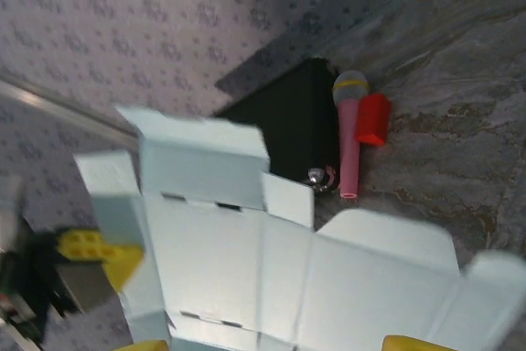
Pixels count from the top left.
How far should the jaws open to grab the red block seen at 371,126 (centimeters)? roughly 3.9 cm
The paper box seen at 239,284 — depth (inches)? It's roughly 12.3 in from the lens.
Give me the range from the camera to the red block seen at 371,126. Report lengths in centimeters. Depth: 45.9 cm.
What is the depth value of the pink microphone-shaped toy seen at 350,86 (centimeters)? That's 48.2 cm.
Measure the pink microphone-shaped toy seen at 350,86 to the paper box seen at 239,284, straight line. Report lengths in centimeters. Roughly 32.1 cm.
